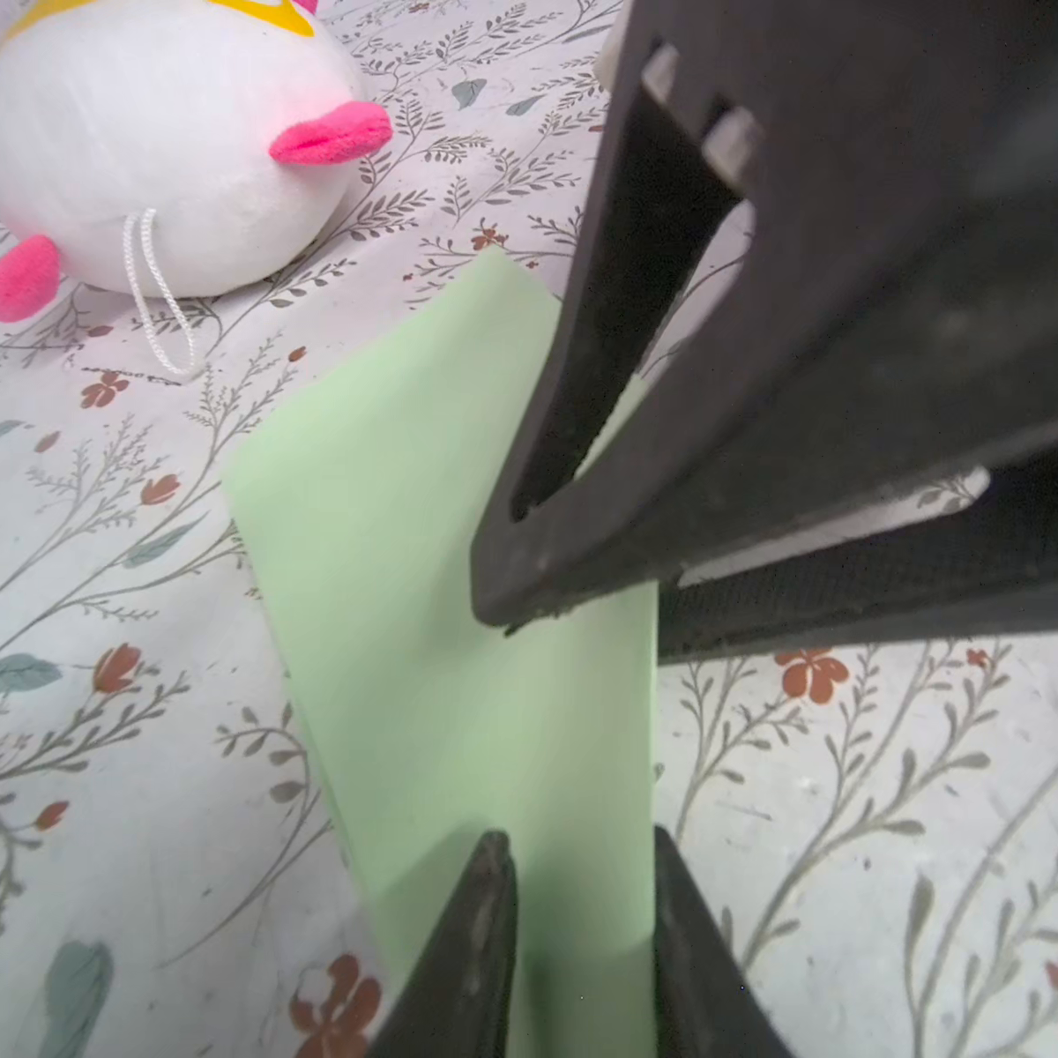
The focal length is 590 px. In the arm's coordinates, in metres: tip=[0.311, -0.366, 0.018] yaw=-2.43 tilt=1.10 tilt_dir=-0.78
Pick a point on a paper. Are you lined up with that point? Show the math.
Paper: pixel (474, 729)
Spot straight below the gripper: (576, 866)
Offset right in the image ≈ -0.020 m
Offset up in the image ≈ 0.023 m
Image right, in the arm's axes = (cos(yaw), sin(yaw)) = (cos(-2.43), sin(-2.43)) = (-0.757, -0.653)
Image up, in the arm's axes = (-sin(yaw), cos(yaw)) = (0.653, -0.757)
Move = offset right × image right + offset up × image up = -0.020 × (-0.757, -0.653) + 0.023 × (0.653, -0.757) = (0.030, -0.004) m
Goal = tip + move = (0.311, -0.366) + (0.030, -0.004) = (0.341, -0.370) m
Length of the move = √(0.030² + (-0.004)²) = 0.030 m
Lined up (within 0.02 m)? 0.030 ≥ 0.02, so no
